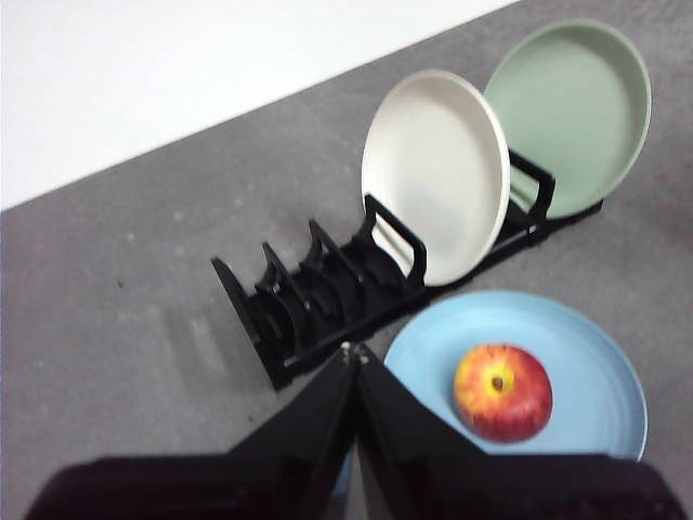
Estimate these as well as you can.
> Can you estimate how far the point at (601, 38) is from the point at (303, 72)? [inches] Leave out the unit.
20.1
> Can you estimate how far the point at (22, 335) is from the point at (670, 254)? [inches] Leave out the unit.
26.9
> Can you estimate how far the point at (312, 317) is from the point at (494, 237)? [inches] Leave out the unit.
6.8
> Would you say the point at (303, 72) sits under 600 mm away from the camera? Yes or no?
No.
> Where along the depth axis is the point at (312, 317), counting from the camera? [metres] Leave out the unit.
0.443
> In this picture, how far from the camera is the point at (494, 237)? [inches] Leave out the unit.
15.6
